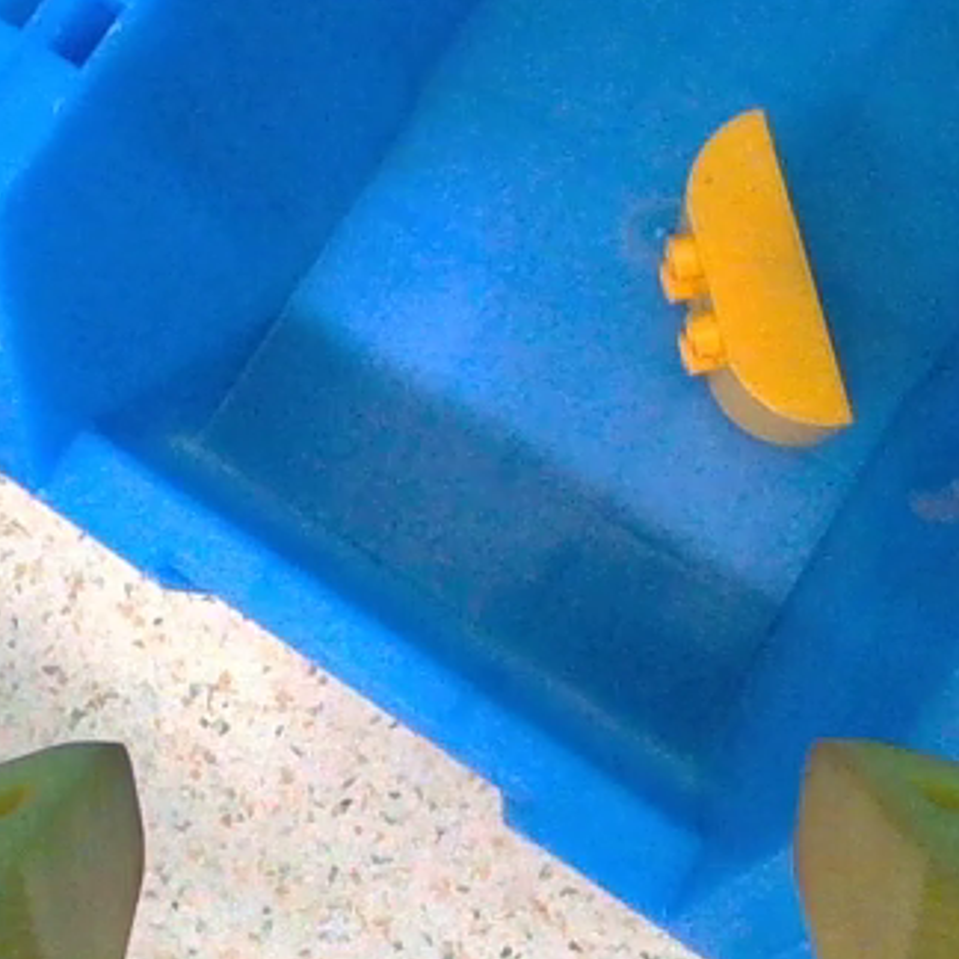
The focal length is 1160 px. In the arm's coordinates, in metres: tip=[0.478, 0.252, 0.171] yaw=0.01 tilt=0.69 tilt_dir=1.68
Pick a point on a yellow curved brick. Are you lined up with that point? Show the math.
Yellow curved brick: at (762, 282)
Spot straight below the gripper: (515, 719)
Offset right in the picture ~ 0.047 m
Offset up in the picture ~ 0.077 m
Picture right, in the arm's axes = (cos(yaw), sin(yaw)) = (cos(0.01), sin(0.01)) = (1.000, 0.010)
Picture up, in the arm's axes = (-sin(yaw), cos(yaw)) = (-0.010, 1.000)
Move = offset right * picture right + offset up * picture up = 0.047 * (1.000, 0.010) + 0.077 * (-0.010, 1.000) = (0.046, 0.077) m
Target = tip + move = (0.478, 0.252) + (0.046, 0.077) = (0.524, 0.329) m
Length of the move = sqrt(0.046**2 + 0.077**2) = 0.090 m
Lined up (within 0.02 m)? 0.090 >= 0.02, so no
